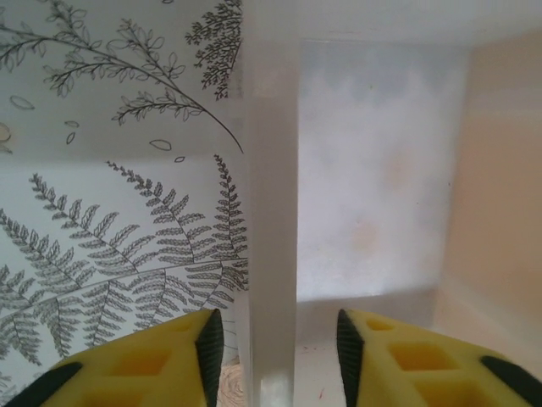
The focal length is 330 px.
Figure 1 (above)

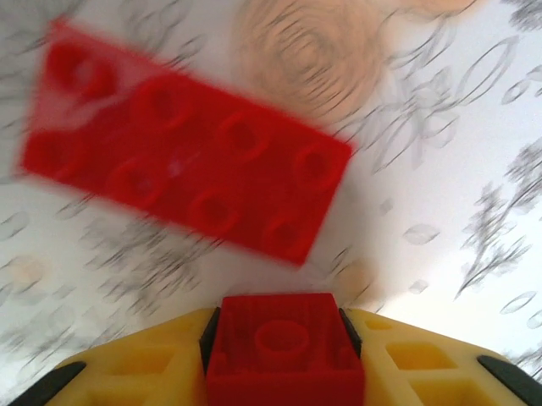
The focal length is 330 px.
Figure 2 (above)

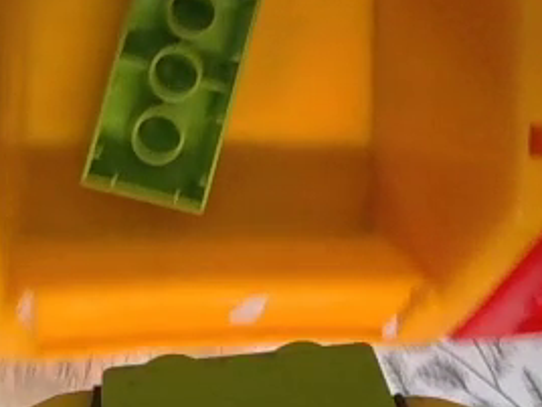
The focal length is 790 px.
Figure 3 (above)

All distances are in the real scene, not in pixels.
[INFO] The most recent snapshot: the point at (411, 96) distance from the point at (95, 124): 8.1 centimeters
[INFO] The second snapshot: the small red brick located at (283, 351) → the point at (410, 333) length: 2.9 centimeters
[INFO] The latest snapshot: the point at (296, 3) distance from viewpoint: 22.1 centimeters
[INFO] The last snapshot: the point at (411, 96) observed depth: 20.4 centimeters
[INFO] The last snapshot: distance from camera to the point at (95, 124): 19.0 centimeters
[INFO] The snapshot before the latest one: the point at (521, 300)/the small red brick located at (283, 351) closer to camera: The small red brick located at (283, 351)
